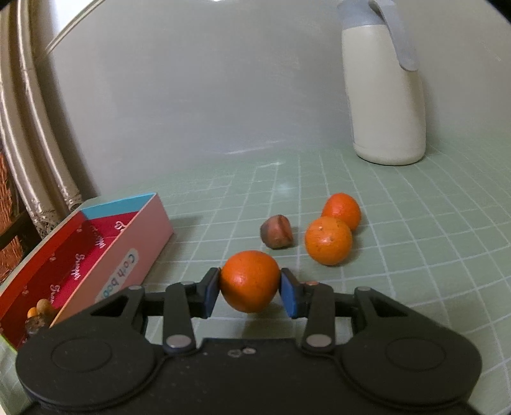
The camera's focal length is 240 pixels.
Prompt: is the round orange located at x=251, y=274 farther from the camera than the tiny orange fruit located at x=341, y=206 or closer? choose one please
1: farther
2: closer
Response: 2

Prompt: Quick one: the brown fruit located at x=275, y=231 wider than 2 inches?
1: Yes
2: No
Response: 2

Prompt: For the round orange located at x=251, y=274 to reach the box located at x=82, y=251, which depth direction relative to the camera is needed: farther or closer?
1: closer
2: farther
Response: 2

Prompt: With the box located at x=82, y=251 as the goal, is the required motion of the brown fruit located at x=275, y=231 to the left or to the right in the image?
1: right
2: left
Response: 2

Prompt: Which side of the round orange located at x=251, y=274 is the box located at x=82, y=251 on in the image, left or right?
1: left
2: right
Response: 1

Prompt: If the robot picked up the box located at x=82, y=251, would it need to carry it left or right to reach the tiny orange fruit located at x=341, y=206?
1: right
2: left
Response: 1

